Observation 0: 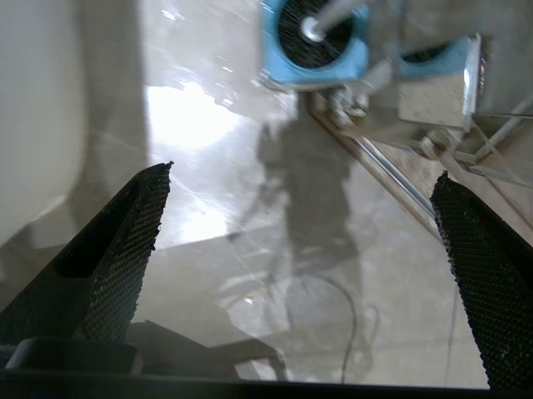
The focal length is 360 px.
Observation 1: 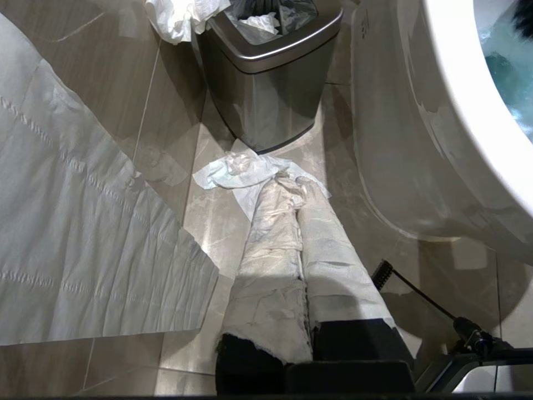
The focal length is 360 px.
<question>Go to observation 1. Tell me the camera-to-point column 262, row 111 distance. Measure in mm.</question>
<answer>It's 620 millimetres away.</answer>
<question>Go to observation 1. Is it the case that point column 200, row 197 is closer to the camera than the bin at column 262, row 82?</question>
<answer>No</answer>
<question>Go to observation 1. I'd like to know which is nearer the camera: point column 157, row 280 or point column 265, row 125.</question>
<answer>Point column 157, row 280, it seems.</answer>
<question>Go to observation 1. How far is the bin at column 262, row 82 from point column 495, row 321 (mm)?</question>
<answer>Roughly 622 millimetres.</answer>
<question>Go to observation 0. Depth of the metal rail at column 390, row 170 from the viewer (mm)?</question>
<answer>I'd estimate 527 millimetres.</answer>
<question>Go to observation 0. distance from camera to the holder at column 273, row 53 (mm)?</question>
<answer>343 millimetres from the camera.</answer>
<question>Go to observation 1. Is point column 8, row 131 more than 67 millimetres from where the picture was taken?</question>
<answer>Yes</answer>
